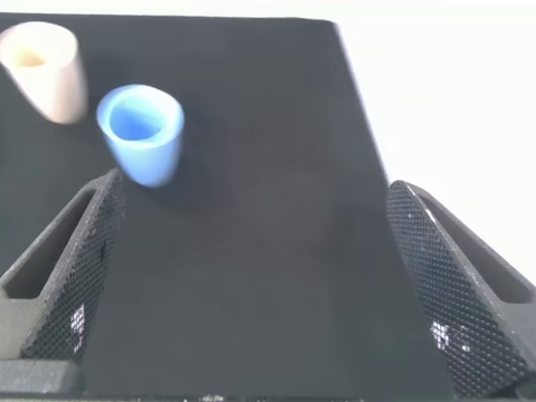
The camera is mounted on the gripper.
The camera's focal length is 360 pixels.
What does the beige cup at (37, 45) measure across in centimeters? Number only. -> 8.1
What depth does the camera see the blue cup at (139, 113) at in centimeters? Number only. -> 40.5
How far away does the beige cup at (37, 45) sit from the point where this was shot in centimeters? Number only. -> 43.8
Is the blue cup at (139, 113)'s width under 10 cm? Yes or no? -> Yes.
